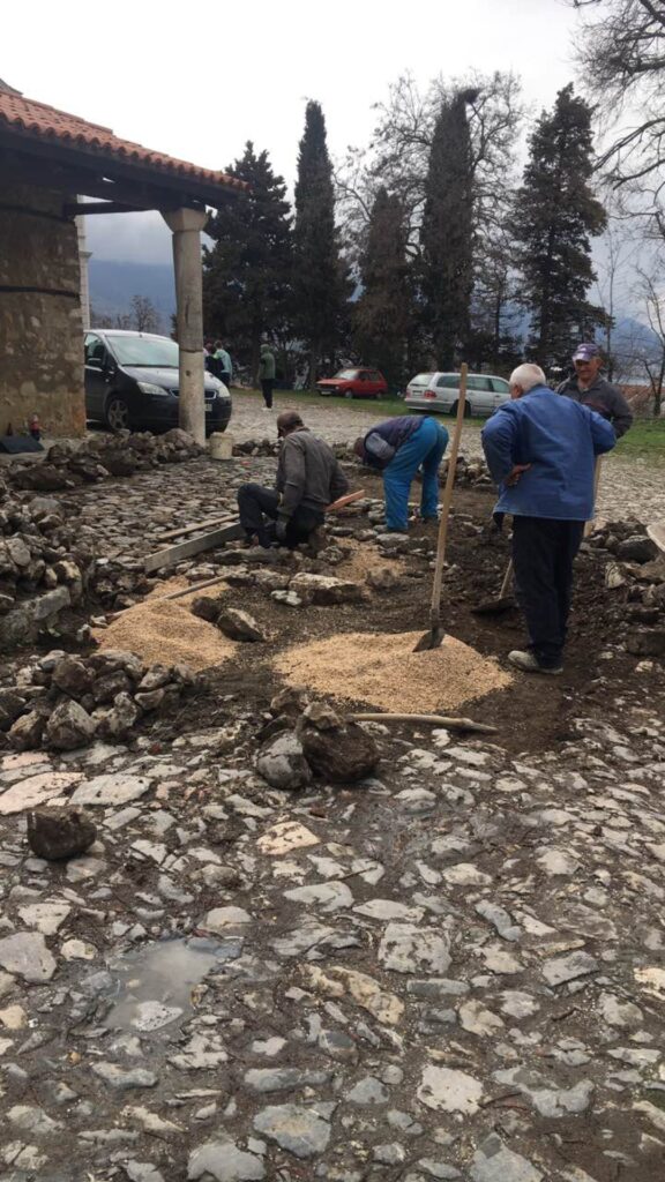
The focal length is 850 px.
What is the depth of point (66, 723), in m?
3.920
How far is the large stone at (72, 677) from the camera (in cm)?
417.2
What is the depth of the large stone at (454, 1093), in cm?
211.3
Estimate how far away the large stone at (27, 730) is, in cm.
395.1
